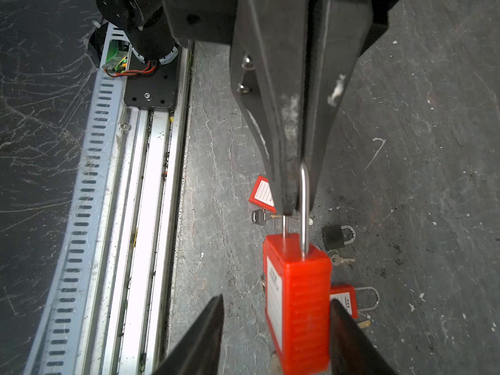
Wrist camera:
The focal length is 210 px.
Q: After a vertical flip of this frame, where would the silver key at (337, 257) appear: right or left?
A: Right
Q: The silver key at (337, 257) would fall on which page of a book spread, right or left, if the image is printed mirrored?
A: Left
